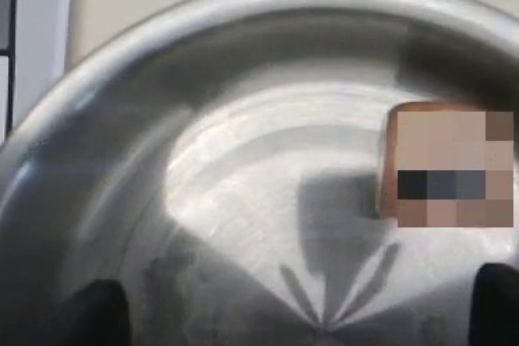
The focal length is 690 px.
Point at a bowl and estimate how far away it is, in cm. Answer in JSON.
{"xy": [246, 2], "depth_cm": 15.8}
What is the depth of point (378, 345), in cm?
19.0
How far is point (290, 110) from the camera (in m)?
0.194
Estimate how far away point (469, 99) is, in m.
0.177
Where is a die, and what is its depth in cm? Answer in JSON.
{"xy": [447, 163], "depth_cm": 16.2}
